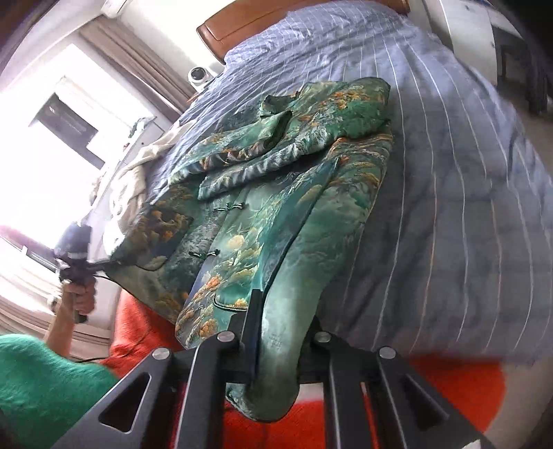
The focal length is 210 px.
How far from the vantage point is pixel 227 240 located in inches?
11.46

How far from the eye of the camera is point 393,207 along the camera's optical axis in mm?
230

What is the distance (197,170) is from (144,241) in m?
0.192

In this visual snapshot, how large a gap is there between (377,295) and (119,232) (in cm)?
83.8

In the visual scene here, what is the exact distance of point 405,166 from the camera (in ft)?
0.796

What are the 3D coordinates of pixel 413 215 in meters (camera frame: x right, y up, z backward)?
(0.162, 0.027, -0.211)

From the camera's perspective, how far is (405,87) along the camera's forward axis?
0.999ft

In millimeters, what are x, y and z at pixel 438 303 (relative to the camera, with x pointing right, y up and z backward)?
(162, -64, -160)

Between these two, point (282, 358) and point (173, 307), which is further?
point (173, 307)

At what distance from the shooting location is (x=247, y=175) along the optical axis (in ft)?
1.113

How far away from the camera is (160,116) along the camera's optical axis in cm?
184.3

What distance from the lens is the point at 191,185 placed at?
1.472ft

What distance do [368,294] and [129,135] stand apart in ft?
9.105

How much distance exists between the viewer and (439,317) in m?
0.156

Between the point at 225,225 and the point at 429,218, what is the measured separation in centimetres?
28.5

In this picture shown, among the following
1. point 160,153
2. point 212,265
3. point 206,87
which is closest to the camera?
point 212,265

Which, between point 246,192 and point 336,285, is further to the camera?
point 246,192
